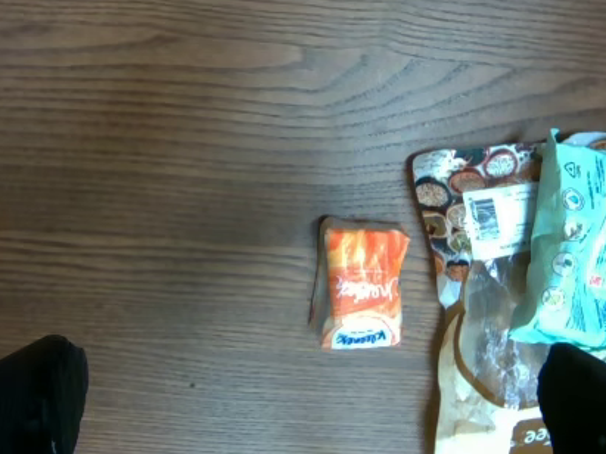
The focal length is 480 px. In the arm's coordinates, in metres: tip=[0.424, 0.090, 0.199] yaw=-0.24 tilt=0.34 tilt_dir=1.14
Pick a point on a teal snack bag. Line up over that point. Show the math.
Teal snack bag: at (603, 179)
Going straight down, the gripper lands at: (284, 208)
Error right in the picture ≈ 0.175 m
Error up in the picture ≈ 0.024 m
Picture right, in the arm's axes = (cos(yaw), sin(yaw)) = (cos(-0.24), sin(-0.24)) = (0.971, -0.238)
Picture up, in the arm's axes = (-sin(yaw), cos(yaw)) = (0.238, 0.971)
Move = error right × picture right + error up × picture up = 0.175 × (0.971, -0.238) + 0.024 × (0.238, 0.971) = (0.176, -0.018) m
Target = tip + move = (0.424, 0.090) + (0.176, -0.018) = (0.600, 0.072) m
Distance to move = √(0.176² + (-0.018)²) = 0.177 m
Already lined up (within 0.02 m)? 0.177 ≥ 0.02, so no
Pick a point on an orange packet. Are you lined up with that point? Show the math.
Orange packet: at (363, 245)
Going straight down, the gripper lands at: (284, 208)
Error right in the picture ≈ 0.044 m
Error up in the picture ≈ -0.017 m
Picture right, in the arm's axes = (cos(yaw), sin(yaw)) = (cos(-0.24), sin(-0.24)) = (0.971, -0.238)
Picture up, in the arm's axes = (-sin(yaw), cos(yaw)) = (0.238, 0.971)
Move = error right × picture right + error up × picture up = 0.044 × (0.971, -0.238) + (-0.017) × (0.238, 0.971) = (0.039, -0.027) m
Target = tip + move = (0.424, 0.090) + (0.039, -0.027) = (0.463, 0.063) m
Distance to move = √(0.039² + (-0.027)²) = 0.047 m
Lined up (within 0.02 m)? 0.047 ≥ 0.02, so no
